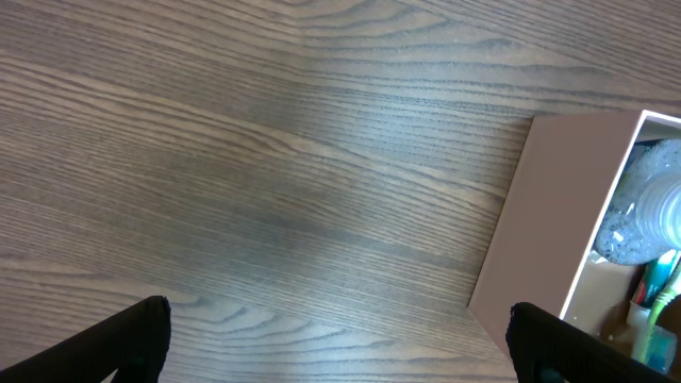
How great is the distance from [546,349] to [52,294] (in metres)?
0.38

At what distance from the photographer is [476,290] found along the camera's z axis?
0.31 meters

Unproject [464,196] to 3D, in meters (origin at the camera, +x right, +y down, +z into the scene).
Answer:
(0.107, 0.003, 0.301)

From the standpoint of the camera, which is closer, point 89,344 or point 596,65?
point 89,344

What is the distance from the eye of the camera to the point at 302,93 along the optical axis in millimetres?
279

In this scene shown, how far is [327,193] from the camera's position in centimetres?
29.4

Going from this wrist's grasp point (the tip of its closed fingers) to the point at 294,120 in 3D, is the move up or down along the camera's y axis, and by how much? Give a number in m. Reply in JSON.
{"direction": "up", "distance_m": 0.092}

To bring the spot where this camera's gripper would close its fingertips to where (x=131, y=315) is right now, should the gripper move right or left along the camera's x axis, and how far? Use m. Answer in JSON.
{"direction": "left", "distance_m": 0.048}

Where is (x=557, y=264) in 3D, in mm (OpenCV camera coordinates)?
(141, 47, 224)

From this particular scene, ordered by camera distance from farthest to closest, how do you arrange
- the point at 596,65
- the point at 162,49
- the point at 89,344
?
1. the point at 596,65
2. the point at 162,49
3. the point at 89,344

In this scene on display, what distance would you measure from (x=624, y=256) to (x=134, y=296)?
1.221 ft

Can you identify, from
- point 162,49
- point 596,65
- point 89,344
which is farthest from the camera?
point 596,65

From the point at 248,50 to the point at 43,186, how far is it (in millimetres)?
203

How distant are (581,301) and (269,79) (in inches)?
13.71

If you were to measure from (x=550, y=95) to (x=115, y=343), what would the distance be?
332 millimetres

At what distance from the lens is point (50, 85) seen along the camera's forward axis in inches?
10.53

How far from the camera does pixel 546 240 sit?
24.0cm

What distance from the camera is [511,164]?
0.979 ft

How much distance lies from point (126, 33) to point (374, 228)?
25.1cm

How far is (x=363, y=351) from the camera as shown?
1.063ft

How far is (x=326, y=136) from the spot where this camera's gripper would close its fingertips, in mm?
207

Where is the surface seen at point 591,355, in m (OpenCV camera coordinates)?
(0.047, 0.031, 0.065)

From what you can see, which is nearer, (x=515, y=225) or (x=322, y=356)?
(x=515, y=225)

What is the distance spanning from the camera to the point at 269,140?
284mm

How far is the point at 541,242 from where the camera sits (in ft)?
0.80

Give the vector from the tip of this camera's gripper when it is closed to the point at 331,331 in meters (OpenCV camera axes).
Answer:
(-0.009, 0.094, 0.223)

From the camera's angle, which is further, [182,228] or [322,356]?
[322,356]
